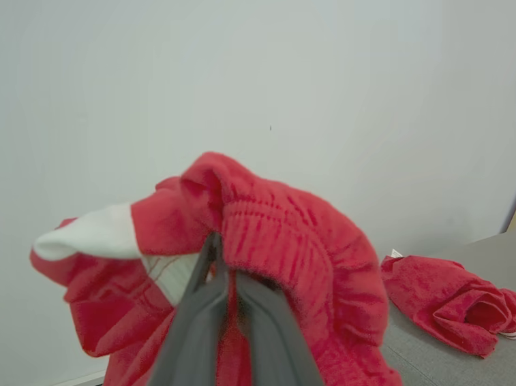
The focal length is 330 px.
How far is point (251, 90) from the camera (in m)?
0.63
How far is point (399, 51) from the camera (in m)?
0.77
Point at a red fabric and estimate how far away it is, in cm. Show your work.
Position in the image: (461, 309)
Opposite edges: (433, 335), (466, 270)
Size in the image = sqrt((466 - 433)^2 + (335 - 270)^2) = 73 px
Physical size ≈ 11.1 cm
Depth = focal length * physical size / size in the image = 330 * 11.1 / 73 = 50.2 cm
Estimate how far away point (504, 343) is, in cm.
49.1
